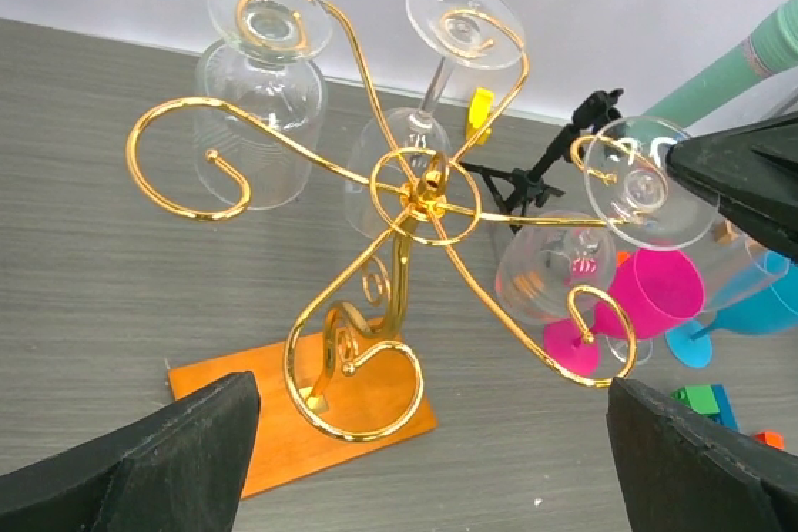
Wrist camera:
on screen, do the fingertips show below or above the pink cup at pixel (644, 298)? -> below
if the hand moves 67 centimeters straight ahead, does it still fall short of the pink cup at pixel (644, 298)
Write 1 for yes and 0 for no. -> 0
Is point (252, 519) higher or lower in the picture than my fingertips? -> lower
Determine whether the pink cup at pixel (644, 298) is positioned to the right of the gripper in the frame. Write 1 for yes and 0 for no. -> 1
